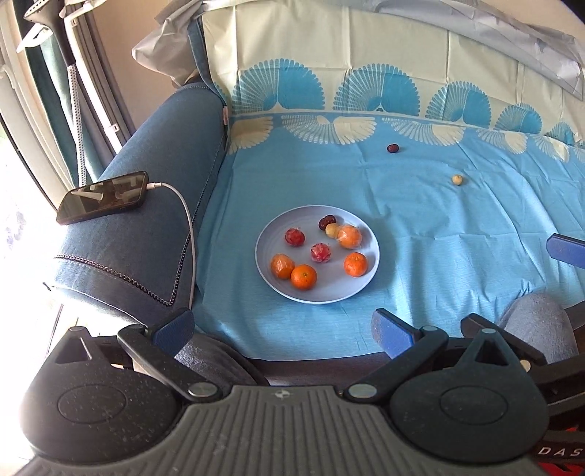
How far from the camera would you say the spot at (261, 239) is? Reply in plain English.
About 17.7 inches.
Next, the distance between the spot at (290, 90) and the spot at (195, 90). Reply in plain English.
Close to 10.6 inches.
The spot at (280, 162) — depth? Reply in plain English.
Close to 24.6 inches.
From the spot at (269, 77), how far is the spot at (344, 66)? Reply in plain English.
Best guess: 8.4 inches.
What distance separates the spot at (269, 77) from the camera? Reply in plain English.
Around 25.5 inches.
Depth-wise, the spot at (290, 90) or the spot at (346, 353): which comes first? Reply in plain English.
The spot at (346, 353).
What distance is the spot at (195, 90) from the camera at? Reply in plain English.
It's about 25.5 inches away.
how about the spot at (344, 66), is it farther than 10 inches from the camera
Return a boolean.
true
